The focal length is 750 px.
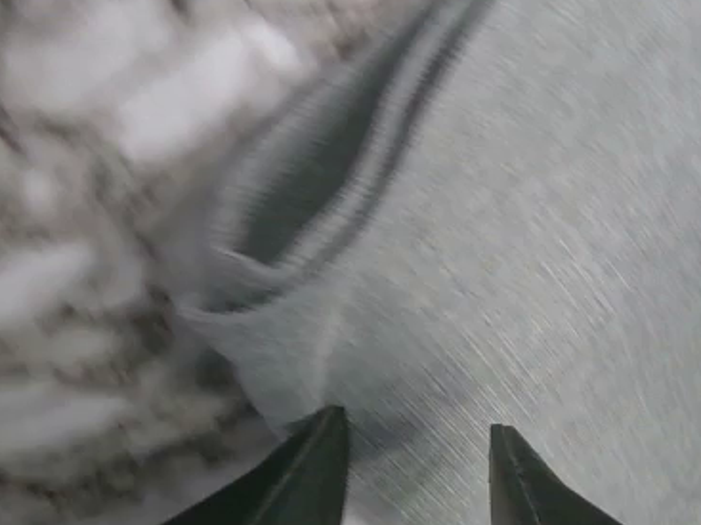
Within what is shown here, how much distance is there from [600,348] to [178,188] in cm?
11.7

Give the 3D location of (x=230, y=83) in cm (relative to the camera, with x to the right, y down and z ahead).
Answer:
(-1.9, -2.9, 12.8)

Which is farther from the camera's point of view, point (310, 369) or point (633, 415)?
point (633, 415)

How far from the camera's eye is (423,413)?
163 millimetres

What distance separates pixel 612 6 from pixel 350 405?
10.6cm

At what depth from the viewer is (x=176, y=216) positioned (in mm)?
128

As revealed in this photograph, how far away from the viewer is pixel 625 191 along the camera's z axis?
0.598 feet

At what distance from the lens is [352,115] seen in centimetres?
14.0

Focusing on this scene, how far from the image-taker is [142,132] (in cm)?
12.3

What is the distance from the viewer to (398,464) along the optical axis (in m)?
0.16

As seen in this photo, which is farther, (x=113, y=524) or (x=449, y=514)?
(x=449, y=514)

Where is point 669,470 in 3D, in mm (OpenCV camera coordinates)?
(101, 65, 221)

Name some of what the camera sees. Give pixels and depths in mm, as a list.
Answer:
- napkin (669, 222): 194 mm

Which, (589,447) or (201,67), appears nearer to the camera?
(201,67)

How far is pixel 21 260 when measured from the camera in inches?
4.64

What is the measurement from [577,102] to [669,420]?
0.11 meters

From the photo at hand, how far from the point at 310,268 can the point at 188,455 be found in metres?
0.04

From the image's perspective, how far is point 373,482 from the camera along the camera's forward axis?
0.16 metres
